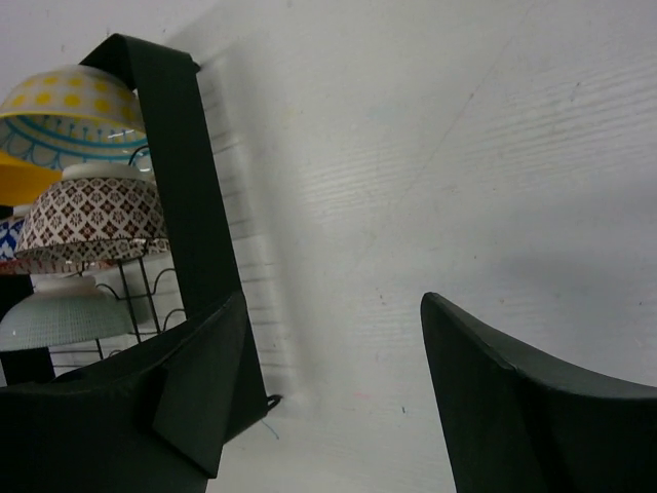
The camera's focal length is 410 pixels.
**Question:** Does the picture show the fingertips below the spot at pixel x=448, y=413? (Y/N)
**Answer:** N

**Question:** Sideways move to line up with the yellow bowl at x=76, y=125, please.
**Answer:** 216 mm left

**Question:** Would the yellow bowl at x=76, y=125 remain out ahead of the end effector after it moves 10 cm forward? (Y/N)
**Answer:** Y

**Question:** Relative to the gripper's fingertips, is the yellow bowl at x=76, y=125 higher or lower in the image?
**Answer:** higher

